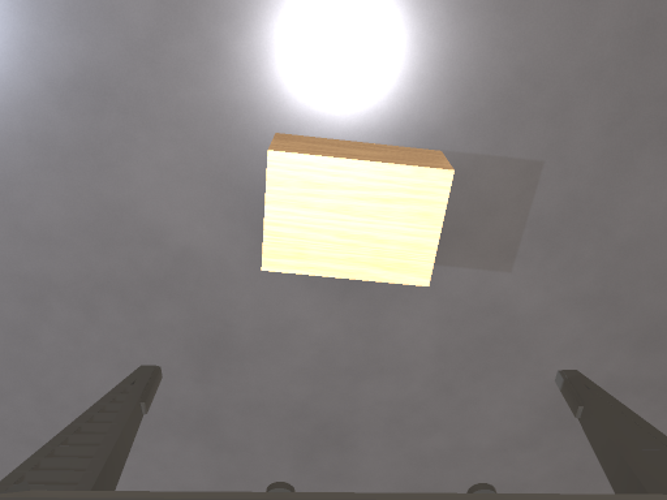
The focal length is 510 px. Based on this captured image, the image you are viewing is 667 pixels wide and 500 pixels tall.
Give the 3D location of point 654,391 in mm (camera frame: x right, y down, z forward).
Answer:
(200, 88, 319)

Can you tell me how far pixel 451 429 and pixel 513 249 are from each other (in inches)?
5.21

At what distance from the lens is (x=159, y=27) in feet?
0.748

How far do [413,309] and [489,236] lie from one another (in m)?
0.059

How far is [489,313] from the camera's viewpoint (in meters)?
0.294

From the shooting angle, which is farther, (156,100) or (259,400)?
(259,400)

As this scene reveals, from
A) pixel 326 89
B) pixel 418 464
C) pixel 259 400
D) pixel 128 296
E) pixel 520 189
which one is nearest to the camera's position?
pixel 326 89

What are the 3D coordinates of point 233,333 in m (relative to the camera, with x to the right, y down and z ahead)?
(-0.059, 0.049, 0.301)

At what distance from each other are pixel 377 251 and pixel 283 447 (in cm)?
17.3

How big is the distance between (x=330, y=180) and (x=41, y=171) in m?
0.149

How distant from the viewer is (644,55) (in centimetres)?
23.2

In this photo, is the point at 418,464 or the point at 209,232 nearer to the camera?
the point at 209,232

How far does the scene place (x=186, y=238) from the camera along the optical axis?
274 mm

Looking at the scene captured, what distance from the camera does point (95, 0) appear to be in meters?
0.223

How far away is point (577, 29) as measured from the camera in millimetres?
227

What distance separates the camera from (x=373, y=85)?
23.8 centimetres

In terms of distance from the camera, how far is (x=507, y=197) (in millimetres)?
263
